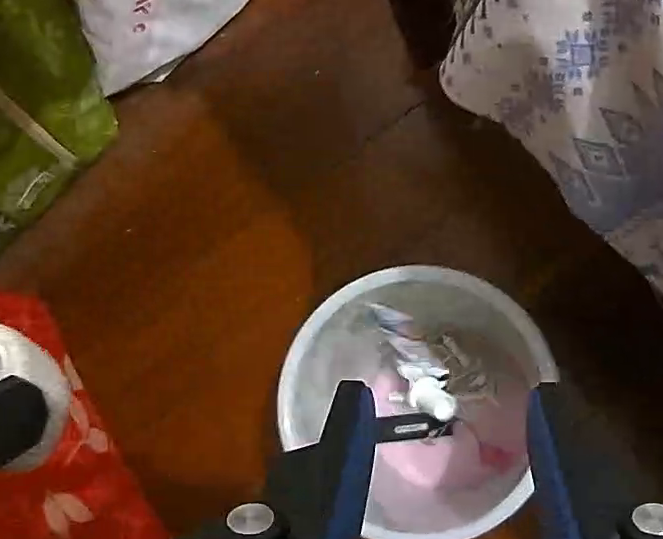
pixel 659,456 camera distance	0.483 metres
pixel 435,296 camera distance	0.426 metres
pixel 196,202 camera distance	0.689 metres
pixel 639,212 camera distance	0.215 metres
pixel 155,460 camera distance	0.633 metres
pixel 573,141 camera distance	0.216 metres
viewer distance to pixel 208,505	0.604 metres
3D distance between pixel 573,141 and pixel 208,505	0.534 metres
